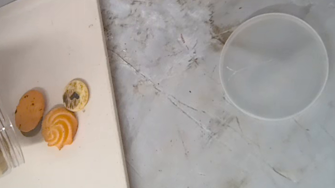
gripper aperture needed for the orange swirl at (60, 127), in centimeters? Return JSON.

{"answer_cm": 3.5}

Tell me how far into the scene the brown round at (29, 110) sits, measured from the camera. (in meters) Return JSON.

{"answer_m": 0.343}

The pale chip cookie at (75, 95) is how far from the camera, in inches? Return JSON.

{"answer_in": 13.1}

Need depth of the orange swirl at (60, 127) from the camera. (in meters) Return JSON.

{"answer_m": 0.320}

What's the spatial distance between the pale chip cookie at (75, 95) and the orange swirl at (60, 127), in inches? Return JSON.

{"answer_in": 1.4}

